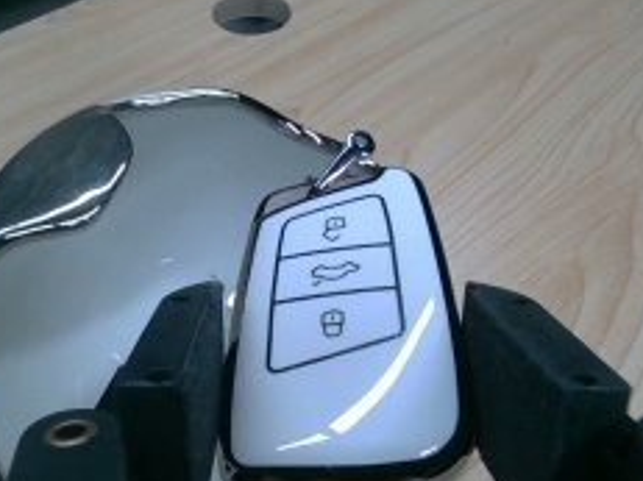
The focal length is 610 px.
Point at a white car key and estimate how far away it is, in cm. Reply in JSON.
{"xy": [346, 429], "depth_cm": 9.2}
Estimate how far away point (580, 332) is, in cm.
24.8
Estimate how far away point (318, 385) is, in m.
0.097
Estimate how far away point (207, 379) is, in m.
0.089
